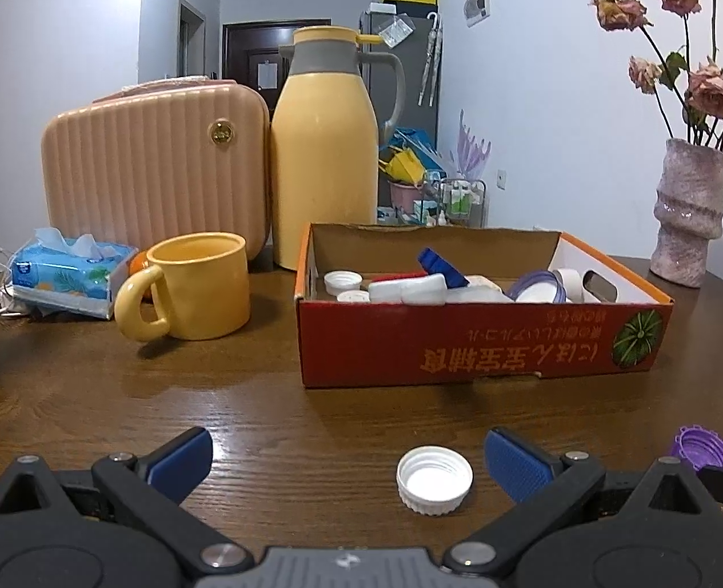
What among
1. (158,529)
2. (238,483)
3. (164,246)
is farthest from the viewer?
(164,246)

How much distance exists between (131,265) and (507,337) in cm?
39.7

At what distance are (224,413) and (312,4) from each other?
192.10 inches

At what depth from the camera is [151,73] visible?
93.46 inches

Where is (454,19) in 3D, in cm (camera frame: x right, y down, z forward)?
(61.3, -180.3, 233.5)

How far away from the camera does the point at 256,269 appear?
54.3cm

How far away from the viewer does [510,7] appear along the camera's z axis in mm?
1556

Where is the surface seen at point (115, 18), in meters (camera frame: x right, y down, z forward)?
(-1.533, -1.796, 1.963)

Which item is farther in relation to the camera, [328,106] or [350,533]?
[328,106]

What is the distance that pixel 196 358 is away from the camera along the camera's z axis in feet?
1.119

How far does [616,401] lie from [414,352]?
17.6 cm

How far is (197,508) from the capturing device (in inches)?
7.80

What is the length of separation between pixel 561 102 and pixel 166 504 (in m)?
1.635

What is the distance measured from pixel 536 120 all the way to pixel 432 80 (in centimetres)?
155.0

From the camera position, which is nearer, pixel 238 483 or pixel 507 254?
pixel 238 483

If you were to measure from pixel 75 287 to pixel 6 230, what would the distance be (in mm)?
3103

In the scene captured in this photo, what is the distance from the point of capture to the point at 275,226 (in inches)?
21.06

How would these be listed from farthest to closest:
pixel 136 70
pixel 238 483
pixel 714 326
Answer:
1. pixel 136 70
2. pixel 714 326
3. pixel 238 483

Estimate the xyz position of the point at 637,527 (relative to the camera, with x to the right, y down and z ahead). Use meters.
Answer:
(0.050, 0.040, 0.056)

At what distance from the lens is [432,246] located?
0.509 meters

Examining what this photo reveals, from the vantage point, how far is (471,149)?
2273 mm

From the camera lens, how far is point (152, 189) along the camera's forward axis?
466 mm

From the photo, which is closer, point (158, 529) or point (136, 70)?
point (158, 529)
